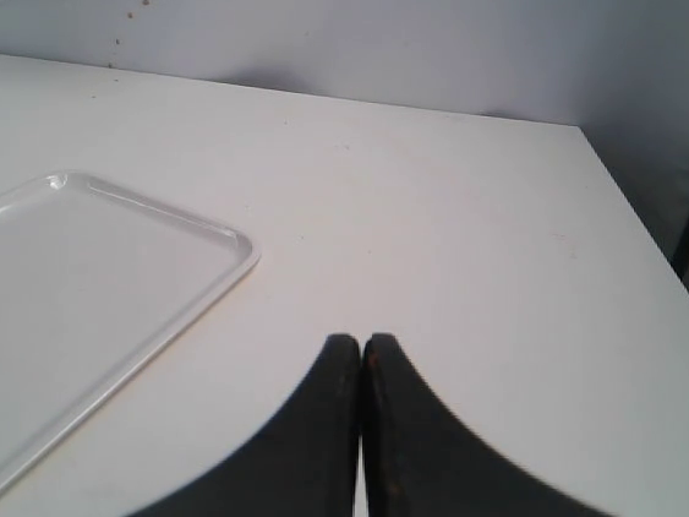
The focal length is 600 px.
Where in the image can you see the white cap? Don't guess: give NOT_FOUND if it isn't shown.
NOT_FOUND
How far is the white tray at <224, 234> from the spot at pixel <255, 301>? Reply in plain English. Don't guess: give NOT_FOUND if it isn't shown.
The distance of the white tray at <224, 234> from the spot at pixel <255, 301> is about 7.4 cm.
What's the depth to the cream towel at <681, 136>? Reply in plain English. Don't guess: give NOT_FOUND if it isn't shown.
NOT_FOUND
